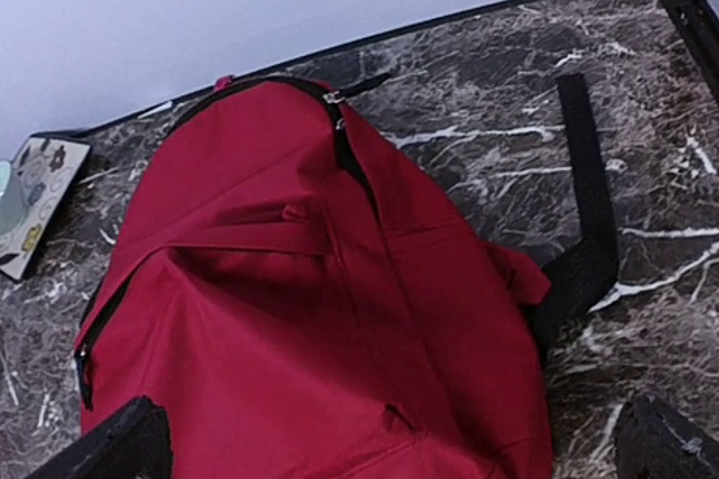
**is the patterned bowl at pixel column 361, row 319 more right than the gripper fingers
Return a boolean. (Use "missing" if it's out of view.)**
missing

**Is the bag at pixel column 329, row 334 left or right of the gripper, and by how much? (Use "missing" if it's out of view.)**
left by 1.3 in

